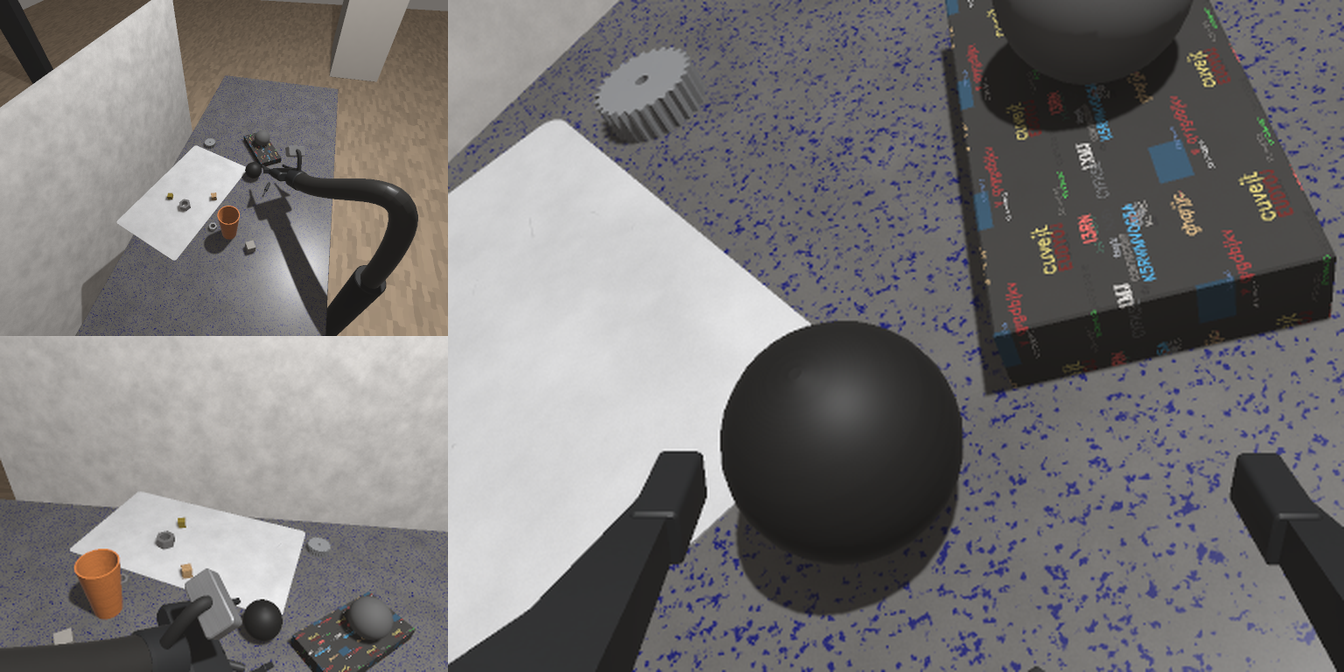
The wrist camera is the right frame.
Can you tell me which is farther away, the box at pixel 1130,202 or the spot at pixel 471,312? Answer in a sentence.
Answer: Given the box at pixel 1130,202 and the spot at pixel 471,312, the farther one from the lens is the spot at pixel 471,312.
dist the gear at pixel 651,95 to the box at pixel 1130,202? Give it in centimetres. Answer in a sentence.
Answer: The vector from the gear at pixel 651,95 to the box at pixel 1130,202 has a length of 25.4cm.
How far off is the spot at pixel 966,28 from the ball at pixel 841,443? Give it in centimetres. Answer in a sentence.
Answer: As the crow flies, the ball at pixel 841,443 to the spot at pixel 966,28 is 21.0cm.
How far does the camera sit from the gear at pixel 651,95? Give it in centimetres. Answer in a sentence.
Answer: The gear at pixel 651,95 sits 42.3cm from the camera.
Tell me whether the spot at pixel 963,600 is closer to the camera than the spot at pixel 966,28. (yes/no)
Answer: yes
